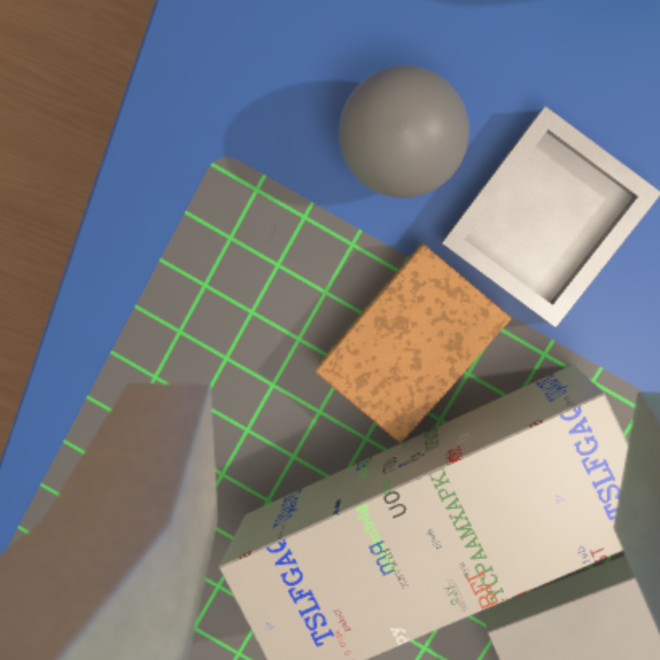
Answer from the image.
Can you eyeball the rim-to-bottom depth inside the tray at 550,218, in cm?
1.0 cm
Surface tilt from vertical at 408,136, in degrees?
82 degrees
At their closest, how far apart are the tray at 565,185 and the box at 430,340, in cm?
0.6 cm
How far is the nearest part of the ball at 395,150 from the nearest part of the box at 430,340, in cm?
2.1 cm
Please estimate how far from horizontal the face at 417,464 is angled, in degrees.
90 degrees
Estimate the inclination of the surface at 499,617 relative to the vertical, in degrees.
0 degrees
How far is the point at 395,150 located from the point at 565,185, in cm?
9.2 cm
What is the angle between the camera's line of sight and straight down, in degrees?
9 degrees
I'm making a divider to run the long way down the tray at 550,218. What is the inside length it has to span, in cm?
6.1 cm
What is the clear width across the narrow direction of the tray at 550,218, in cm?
5.0 cm
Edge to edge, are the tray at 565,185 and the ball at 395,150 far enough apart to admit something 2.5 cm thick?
No
